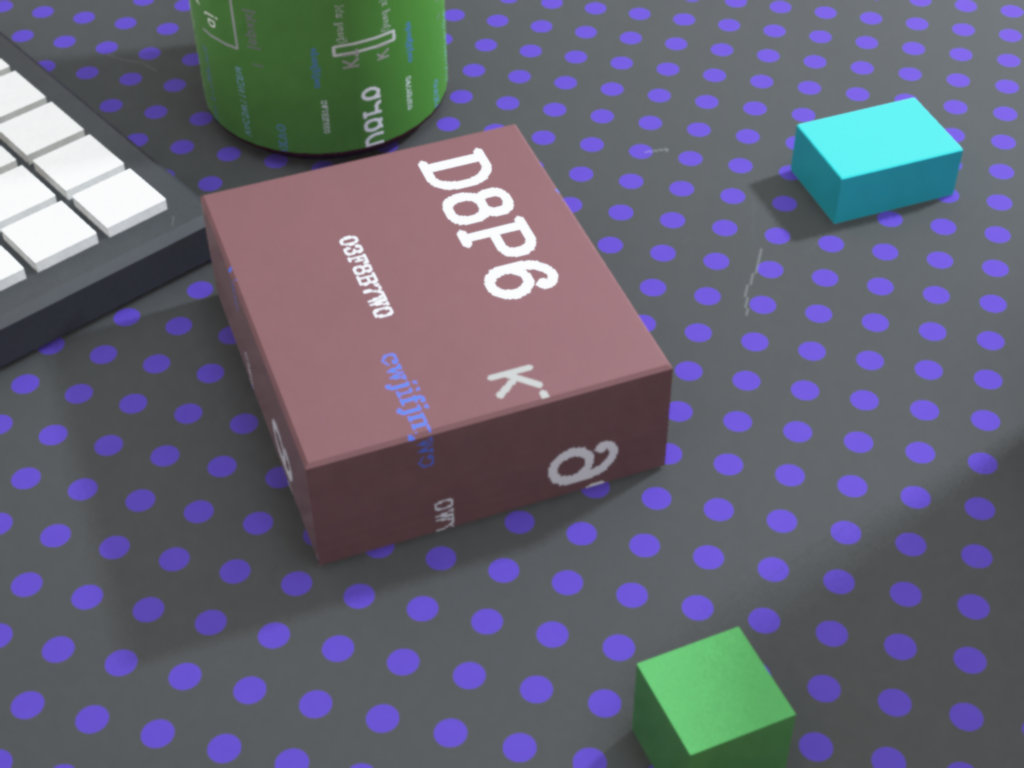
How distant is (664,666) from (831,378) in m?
0.105

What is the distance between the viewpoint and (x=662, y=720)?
0.283 metres

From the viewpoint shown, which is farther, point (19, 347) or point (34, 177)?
point (34, 177)

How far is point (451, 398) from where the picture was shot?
321 millimetres

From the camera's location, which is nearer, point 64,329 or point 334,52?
point 64,329

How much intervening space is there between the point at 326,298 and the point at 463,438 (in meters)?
0.047

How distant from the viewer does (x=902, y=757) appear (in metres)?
0.297

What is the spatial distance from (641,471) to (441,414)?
0.052 metres

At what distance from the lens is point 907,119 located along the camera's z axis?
0.413 metres

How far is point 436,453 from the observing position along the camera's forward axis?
1.046 feet

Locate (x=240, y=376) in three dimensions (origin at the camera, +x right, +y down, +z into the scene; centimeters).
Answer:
(-6.2, -0.2, 36.9)

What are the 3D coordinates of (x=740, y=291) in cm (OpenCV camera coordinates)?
(5.5, -2.2, 38.8)

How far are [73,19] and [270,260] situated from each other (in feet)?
0.550

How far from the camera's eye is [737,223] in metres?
0.407

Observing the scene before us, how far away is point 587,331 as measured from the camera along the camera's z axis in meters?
0.334

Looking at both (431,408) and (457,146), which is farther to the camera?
(457,146)

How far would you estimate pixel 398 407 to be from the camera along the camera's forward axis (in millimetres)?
319
